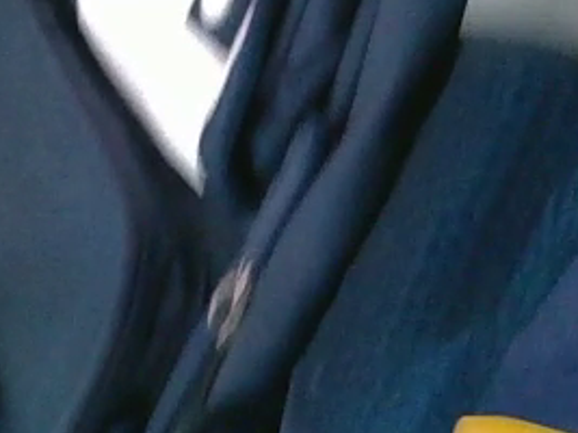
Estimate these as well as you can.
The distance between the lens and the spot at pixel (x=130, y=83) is 8.9 in.
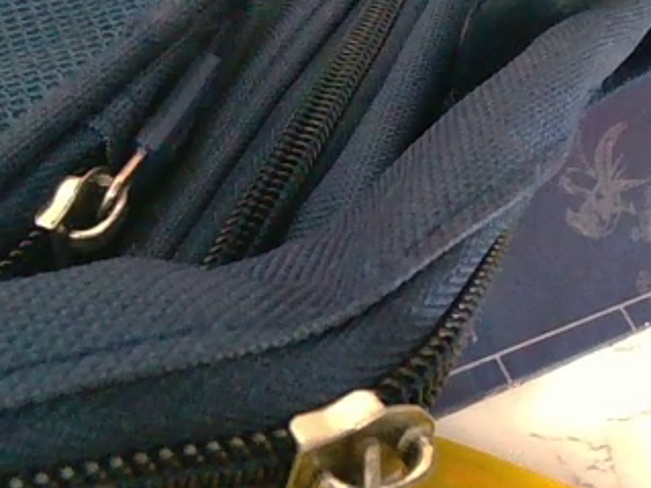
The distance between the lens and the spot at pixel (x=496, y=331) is 9.1 in.
